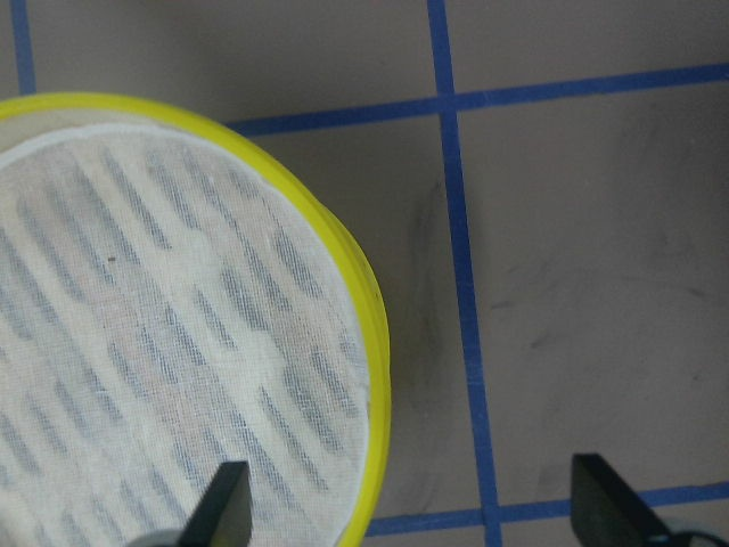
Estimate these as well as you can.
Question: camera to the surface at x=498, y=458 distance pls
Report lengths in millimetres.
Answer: I'd say 302 mm.

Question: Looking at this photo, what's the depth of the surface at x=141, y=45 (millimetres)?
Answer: Somewhere near 304 mm.

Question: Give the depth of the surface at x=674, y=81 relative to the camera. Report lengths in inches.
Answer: Somewhere near 11.7 in.

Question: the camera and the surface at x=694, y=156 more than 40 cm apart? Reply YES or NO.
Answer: NO

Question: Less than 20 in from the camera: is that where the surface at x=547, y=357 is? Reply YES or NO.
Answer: YES

